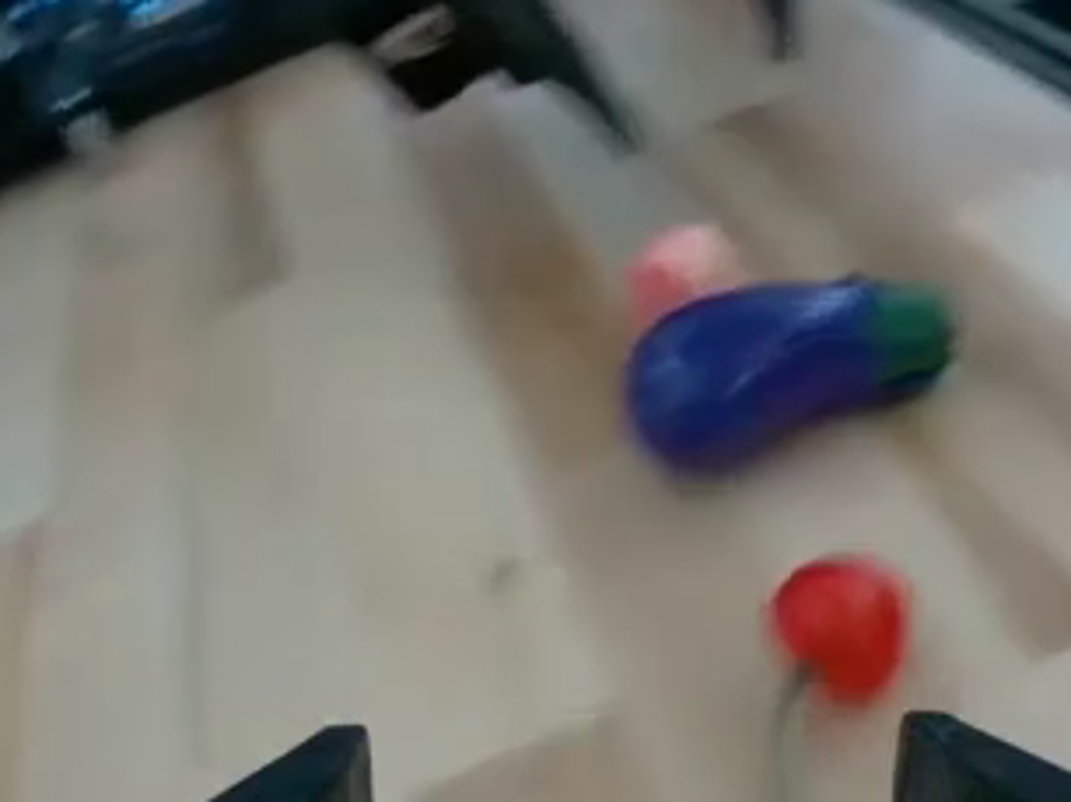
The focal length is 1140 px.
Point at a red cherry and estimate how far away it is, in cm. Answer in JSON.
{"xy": [841, 597], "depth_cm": 20.4}
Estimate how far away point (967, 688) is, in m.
0.208
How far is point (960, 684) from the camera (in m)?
0.209
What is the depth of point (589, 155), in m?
0.397
